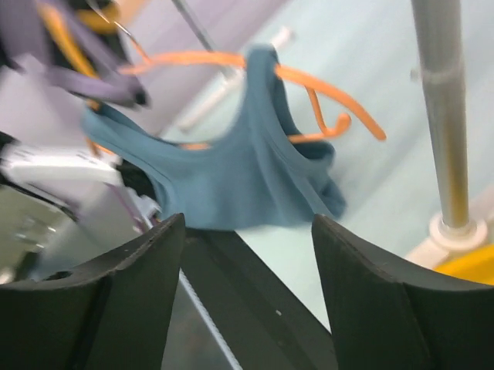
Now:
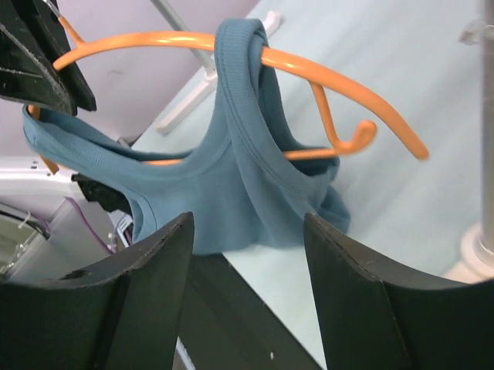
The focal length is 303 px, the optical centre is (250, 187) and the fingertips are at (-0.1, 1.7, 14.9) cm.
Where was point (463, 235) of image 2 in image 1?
[431, 218]
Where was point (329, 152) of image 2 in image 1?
[320, 135]
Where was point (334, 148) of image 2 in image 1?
[323, 132]
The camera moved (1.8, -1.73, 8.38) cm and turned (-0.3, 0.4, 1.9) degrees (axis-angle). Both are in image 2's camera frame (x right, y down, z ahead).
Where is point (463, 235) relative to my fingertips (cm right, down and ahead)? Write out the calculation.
In image 1: (431, 218)
Lens distortion: small
With the camera's turn undone = (431, 218) rotated by (0.3, -0.4, -1.9) degrees = (429, 210)
Disparity in x = 429 − 463 = -34 px
Pixels from centre = 429 − 250 = 179 px
Depth = (focal length × move right − pixels from centre × move ahead) ÷ disparity = (303 × 1.8 − 179 × 8.38) ÷ (-34) = (545.4 − 1500.02) ÷ (-34) = -954.62 ÷ (-34) = 28.1 cm
Right of the camera ≈ 20.1 cm
Down from the camera ≈ 4.6 cm
Offset = (right, down, depth) − fingertips = (20.1, 4.6, 28.1) − (-0.1, 1.7, 14.9) = (20.2, 2.9, 13.2) cm
Between the fingers? no
